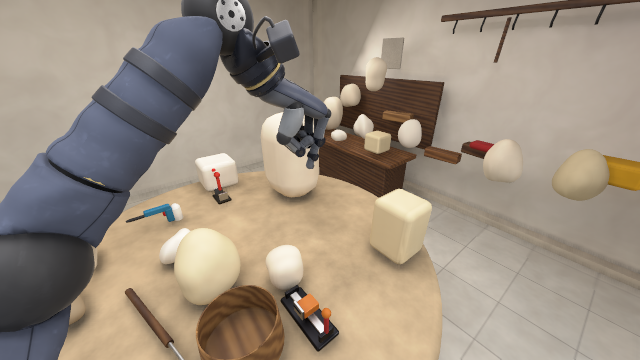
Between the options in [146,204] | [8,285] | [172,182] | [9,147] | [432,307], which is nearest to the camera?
[8,285]

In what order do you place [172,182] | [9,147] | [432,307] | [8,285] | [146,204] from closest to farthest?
[8,285] → [432,307] → [146,204] → [9,147] → [172,182]

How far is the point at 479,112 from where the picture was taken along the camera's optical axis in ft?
7.656

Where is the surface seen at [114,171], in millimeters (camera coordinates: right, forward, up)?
(-191, 227, 8)

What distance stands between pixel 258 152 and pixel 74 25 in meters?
2.321

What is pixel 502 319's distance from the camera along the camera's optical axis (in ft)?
5.221

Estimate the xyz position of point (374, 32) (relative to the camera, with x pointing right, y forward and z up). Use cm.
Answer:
(66.0, 295.5, 178.5)

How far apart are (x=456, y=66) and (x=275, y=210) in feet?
7.405

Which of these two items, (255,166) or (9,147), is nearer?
(9,147)

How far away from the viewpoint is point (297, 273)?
0.882 meters

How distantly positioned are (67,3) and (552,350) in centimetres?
451.5

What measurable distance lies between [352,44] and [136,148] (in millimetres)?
3563

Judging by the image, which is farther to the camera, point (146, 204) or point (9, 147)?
point (9, 147)

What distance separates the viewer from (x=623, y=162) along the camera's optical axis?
145.3cm

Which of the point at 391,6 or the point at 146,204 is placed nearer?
the point at 146,204

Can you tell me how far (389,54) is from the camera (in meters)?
2.677

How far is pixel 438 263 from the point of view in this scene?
2.021 m

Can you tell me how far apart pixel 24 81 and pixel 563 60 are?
4.481m

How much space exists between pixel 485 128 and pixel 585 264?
4.436ft

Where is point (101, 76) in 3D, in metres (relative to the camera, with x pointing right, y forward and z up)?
(-2.232, 2.494, 1.057)

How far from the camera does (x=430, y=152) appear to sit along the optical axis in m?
2.411

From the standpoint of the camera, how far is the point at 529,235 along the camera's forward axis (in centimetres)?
221.9

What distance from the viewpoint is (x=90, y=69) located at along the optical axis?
7.966 ft
